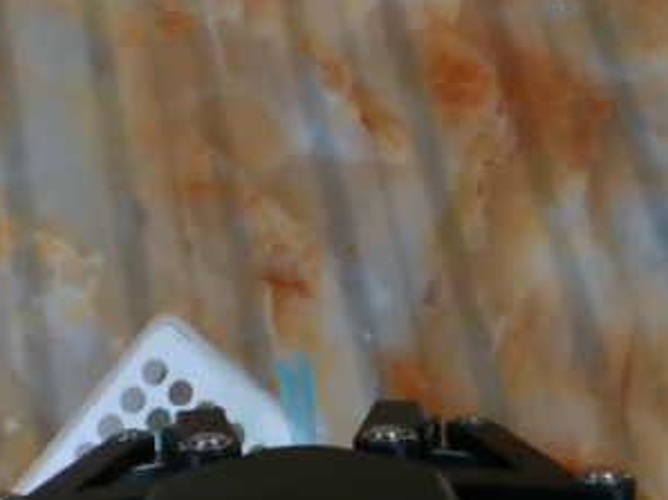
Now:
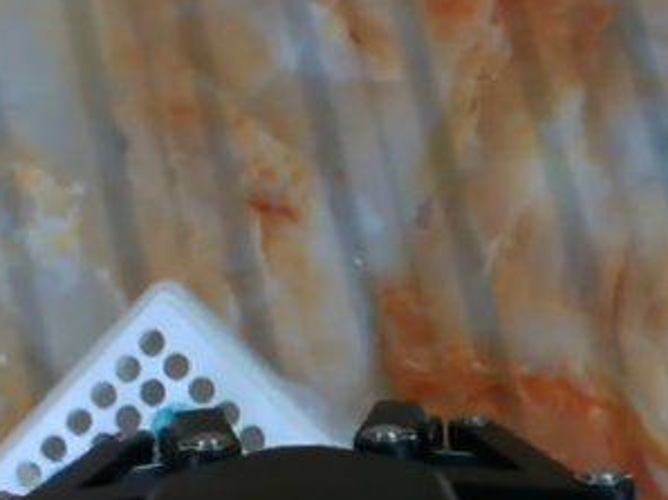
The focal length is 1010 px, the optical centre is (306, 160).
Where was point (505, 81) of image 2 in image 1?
[511, 167]
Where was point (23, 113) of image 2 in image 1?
[49, 186]
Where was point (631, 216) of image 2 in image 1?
[635, 299]
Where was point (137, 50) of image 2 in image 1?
[161, 130]
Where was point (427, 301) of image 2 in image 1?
[434, 378]
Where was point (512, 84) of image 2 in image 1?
[517, 170]
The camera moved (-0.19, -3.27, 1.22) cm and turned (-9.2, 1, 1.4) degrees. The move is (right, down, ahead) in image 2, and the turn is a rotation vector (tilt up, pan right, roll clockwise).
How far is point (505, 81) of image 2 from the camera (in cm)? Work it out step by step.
In image 1: (511, 167)
Lens distortion: small
Corrected for the turn = (511, 167) rotated by (9.2, -1, -1.4) degrees = (493, -1)
Disparity in y = -1 - 81 = -82 px
Pixels from centre = -1 - 160 = -161 px
Depth = (focal length × move down - pixels from centre × move ahead) / disparity = (1010 × (-3.27) - (-161) × 1.22) / (-82) = (-3302.7 - (-196.42)) / (-82) = -3106.28 / (-82) = 37.9 cm
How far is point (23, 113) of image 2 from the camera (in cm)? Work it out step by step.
In image 1: (49, 186)
Lens distortion: small
Corrected for the turn = (49, 186) rotated by (9.2, -1, -1.4) degrees = (27, 29)
Disparity in y = 29 - 113 = -84 px
Pixels from centre = 29 - 160 = -131 px
Depth = (focal length × move down - pixels from centre × move ahead) / disparity = (1010 × (-3.27) - (-131) × 1.22) / (-84) = (-3302.7 - (-159.82)) / (-84) = -3142.88 / (-84) = 37.4 cm
